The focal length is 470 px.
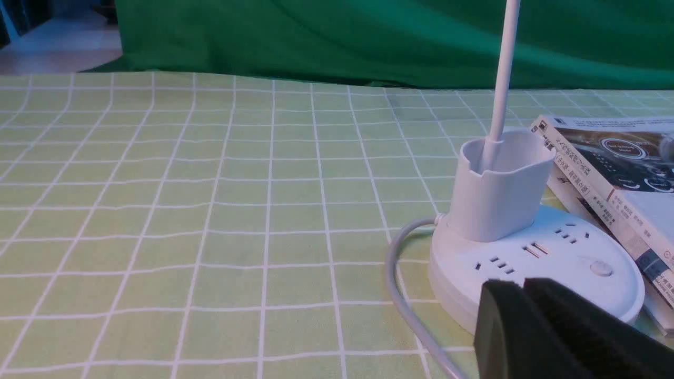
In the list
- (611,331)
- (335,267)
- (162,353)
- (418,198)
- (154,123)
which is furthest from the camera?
(154,123)

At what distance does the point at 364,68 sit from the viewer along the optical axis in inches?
24.48

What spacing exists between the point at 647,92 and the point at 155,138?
0.629 metres

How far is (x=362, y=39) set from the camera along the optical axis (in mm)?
599

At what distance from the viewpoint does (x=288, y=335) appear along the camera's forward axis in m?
0.295

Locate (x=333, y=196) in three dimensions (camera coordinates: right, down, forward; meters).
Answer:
(-0.005, 0.001, 0.421)

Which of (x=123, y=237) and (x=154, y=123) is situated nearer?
(x=123, y=237)

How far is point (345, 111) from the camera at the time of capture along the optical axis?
564 millimetres

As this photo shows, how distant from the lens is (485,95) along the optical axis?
607mm

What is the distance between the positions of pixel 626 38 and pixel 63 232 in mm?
676

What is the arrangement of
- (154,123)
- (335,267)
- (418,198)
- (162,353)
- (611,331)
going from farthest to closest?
(154,123) → (418,198) → (335,267) → (162,353) → (611,331)

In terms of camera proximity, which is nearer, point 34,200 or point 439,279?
point 439,279

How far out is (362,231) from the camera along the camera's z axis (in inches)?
14.99

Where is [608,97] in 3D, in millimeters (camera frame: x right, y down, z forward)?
(354, -128, 627)

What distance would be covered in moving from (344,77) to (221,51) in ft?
0.544

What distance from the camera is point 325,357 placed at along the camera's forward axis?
282 mm

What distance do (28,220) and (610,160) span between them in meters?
0.483

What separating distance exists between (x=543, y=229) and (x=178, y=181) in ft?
1.016

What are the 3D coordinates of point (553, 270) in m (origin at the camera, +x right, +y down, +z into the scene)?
(0.136, 0.048, 0.303)

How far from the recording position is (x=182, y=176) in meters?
0.444

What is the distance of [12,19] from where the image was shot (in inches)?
32.66

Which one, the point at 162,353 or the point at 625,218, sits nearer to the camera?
the point at 162,353

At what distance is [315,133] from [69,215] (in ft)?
0.809
